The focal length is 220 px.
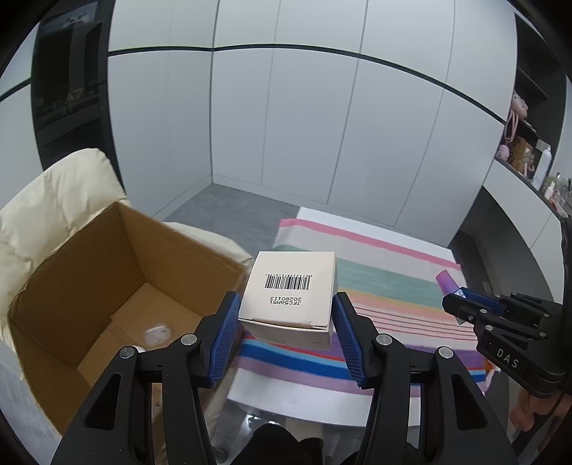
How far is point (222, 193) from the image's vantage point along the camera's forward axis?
1.518 m

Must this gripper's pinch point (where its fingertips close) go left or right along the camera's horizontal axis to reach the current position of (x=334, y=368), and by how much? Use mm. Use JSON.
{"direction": "right", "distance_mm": 83}

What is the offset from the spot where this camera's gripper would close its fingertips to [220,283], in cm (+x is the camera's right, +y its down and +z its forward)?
(-8.9, 2.2, 16.1)

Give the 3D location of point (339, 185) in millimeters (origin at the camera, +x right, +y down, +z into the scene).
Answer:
(334, -340, 1278)

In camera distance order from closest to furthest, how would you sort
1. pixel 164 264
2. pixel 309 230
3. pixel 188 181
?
1. pixel 164 264
2. pixel 309 230
3. pixel 188 181

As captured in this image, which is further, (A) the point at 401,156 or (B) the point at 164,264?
(A) the point at 401,156

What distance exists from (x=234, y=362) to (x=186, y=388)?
32.1 centimetres

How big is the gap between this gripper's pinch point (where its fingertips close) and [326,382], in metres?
0.263

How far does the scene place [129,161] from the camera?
0.831 metres

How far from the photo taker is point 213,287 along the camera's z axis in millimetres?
307

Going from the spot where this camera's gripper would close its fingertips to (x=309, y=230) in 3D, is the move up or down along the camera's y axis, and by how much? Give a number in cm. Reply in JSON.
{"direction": "up", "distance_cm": 6.3}

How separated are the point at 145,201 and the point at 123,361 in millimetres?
1247

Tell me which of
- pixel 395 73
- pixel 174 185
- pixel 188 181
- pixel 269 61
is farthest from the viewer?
pixel 188 181

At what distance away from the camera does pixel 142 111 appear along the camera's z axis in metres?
0.759

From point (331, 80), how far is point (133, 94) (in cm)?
99.0

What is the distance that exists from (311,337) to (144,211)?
1267 millimetres

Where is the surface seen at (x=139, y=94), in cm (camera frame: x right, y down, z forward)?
(-68.6, -69.8, 69.0)

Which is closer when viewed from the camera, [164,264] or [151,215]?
[164,264]

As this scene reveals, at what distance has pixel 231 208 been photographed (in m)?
1.390

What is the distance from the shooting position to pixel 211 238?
1.358 feet

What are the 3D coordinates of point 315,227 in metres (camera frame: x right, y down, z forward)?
(0.084, -0.038, 0.590)

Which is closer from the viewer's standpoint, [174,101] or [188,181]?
[174,101]

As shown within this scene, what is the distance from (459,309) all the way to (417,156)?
1143 mm

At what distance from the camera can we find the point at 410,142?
0.950m

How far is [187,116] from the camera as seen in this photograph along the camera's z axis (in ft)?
3.517

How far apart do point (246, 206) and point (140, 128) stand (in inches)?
32.95

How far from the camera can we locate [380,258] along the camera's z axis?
52.7 centimetres
